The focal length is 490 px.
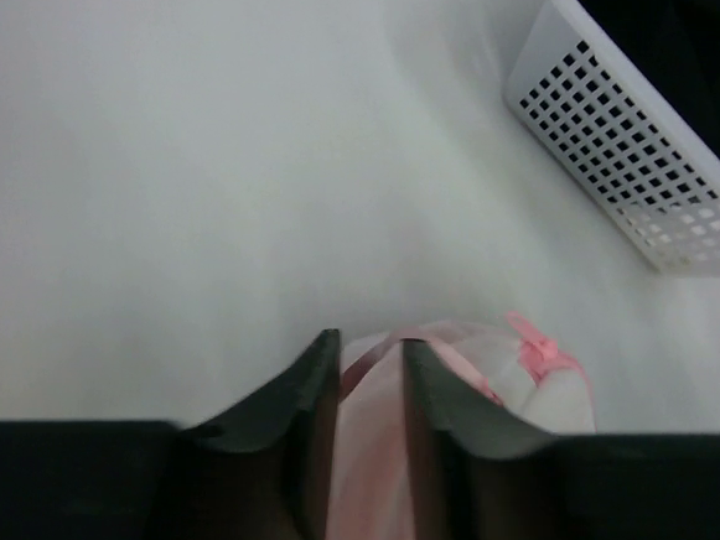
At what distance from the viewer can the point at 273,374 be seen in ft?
0.817

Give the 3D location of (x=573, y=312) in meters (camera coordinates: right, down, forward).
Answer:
(0.145, 0.029, 0.326)

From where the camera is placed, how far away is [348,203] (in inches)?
11.57

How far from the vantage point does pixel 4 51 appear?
25.4cm

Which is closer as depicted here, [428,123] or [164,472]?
[164,472]

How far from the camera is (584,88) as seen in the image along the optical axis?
0.951ft

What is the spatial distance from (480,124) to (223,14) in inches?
7.32

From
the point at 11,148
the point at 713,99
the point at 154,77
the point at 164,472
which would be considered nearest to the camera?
the point at 164,472

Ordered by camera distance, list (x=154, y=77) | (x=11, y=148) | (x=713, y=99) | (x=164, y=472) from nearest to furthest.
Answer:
(x=164, y=472)
(x=11, y=148)
(x=154, y=77)
(x=713, y=99)

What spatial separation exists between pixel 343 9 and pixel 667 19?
20.5 cm

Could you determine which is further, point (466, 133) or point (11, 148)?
point (466, 133)

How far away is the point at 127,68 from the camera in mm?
273

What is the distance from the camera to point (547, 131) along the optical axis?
0.341m

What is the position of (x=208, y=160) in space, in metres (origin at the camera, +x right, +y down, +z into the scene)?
(-0.085, -0.061, 0.273)

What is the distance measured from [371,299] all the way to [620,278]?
198 mm

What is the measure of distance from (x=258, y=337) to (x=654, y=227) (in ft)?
0.908

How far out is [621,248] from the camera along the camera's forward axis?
0.359 meters

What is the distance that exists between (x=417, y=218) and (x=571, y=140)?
125 millimetres

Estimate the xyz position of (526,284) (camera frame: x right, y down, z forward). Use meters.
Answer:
(0.110, 0.010, 0.320)

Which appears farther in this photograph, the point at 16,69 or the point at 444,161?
the point at 444,161

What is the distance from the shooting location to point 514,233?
329 millimetres

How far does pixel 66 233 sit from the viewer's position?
9.31 inches

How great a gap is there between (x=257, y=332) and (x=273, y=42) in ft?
0.614
